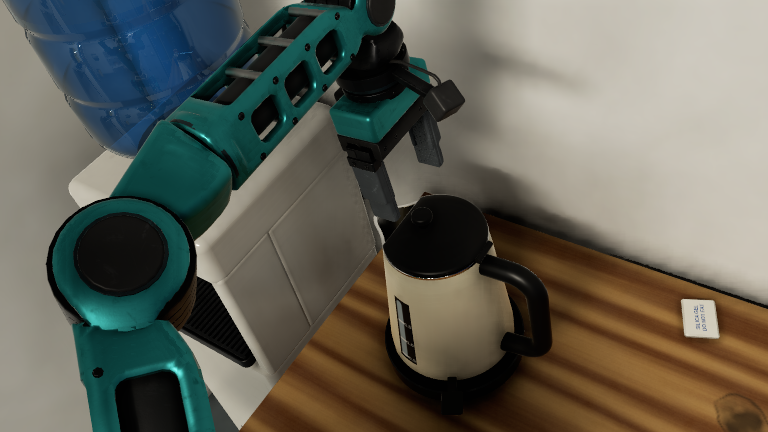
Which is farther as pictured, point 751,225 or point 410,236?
point 751,225

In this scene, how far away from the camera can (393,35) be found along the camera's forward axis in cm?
61.2

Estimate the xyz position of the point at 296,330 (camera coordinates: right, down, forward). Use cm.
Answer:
(-15.0, 19.7, 122.4)

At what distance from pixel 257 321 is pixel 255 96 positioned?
68.0 cm

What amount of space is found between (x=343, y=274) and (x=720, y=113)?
2.384 feet

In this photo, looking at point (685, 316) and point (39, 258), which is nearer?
point (685, 316)

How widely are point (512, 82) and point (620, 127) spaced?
0.141m

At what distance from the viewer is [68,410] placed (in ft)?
5.114

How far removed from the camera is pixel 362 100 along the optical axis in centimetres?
63.5

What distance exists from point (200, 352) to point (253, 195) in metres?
0.472

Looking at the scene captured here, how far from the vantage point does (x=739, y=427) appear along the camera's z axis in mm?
798

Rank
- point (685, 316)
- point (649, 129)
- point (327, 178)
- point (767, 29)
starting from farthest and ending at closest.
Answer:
point (327, 178) > point (685, 316) > point (649, 129) > point (767, 29)

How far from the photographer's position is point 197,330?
4.103ft

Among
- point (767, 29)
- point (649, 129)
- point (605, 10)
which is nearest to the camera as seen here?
point (767, 29)

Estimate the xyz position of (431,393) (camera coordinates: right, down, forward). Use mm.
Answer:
(58, 218, 878)

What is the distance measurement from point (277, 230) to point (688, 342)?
595mm

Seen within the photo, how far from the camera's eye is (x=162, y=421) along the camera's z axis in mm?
407

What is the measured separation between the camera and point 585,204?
96.5 cm

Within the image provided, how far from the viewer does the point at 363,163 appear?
2.174 ft

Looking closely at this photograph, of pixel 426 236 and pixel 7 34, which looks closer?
pixel 426 236

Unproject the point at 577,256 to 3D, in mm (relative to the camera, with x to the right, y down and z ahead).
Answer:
(271, 57, 998)

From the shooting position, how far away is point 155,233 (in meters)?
0.432

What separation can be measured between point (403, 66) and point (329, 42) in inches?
3.47
